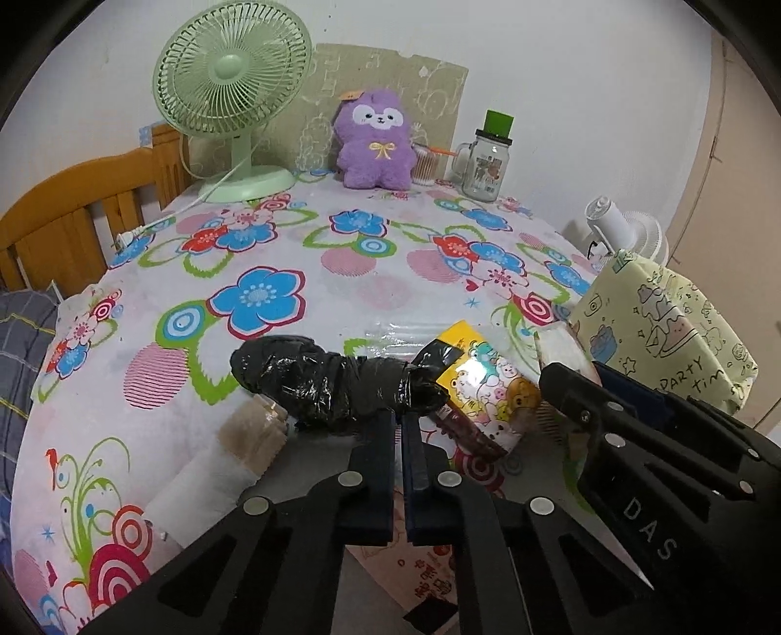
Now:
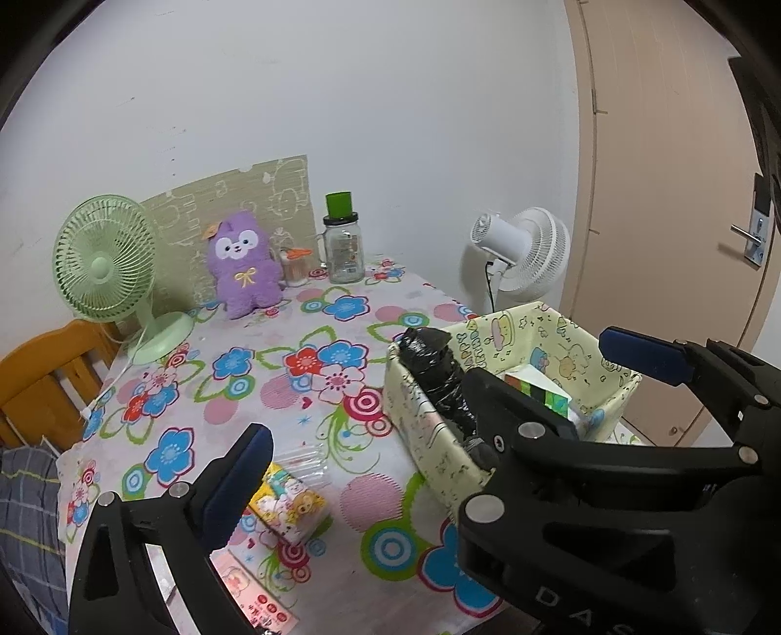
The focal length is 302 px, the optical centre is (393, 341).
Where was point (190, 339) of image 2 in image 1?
[292, 192]
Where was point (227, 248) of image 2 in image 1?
[369, 115]
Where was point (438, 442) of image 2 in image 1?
[687, 348]
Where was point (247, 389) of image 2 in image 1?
[386, 250]
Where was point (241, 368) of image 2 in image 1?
[373, 230]
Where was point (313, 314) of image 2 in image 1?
[450, 212]
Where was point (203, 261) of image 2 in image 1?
[323, 125]
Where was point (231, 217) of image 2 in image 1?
[375, 92]
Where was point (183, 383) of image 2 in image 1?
[284, 226]
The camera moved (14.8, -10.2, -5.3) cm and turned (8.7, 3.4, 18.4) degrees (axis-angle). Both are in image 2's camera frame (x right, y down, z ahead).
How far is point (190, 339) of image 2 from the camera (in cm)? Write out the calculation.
In image 1: (292, 192)
Lens distortion: too large to triangulate
Estimated depth: about 48.1 cm
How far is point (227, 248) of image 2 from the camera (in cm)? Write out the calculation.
In image 1: (369, 115)
Lens distortion: too large to triangulate
Estimated depth: about 50.6 cm
